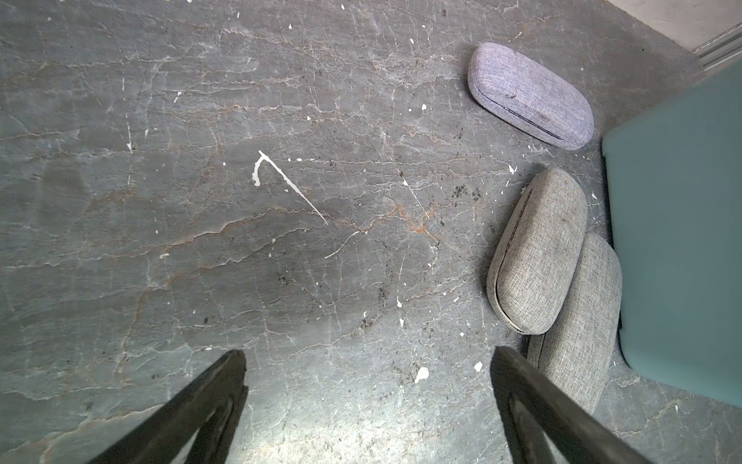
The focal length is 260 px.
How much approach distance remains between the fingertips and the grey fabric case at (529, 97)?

8.4 inches

